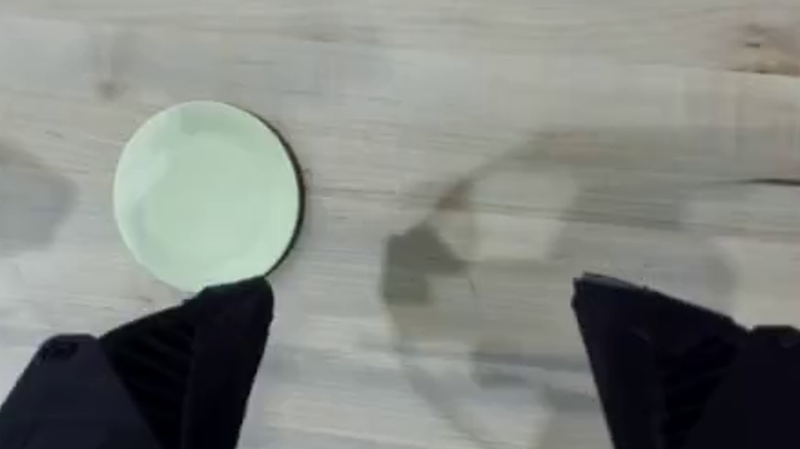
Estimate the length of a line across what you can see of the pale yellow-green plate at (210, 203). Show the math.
Physical size ≈ 11.8 cm
Opposite edges: (115, 215), (295, 171)
Apparent size = √((295 − 115)² + (215 − 171)²) = 185 px
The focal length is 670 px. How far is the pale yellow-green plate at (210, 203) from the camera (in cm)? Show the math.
Distance = focal length × physical size ÷ apparent size = 670 × 11.8 ÷ 185 = 42.7 cm
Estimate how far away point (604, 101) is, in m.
0.377
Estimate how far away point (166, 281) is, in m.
0.412
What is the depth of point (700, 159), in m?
0.374
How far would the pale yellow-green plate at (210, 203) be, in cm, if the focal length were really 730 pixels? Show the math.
Distance = focal length × physical size ÷ apparent size = 730 × 11.8 ÷ 185 = 46.6 cm
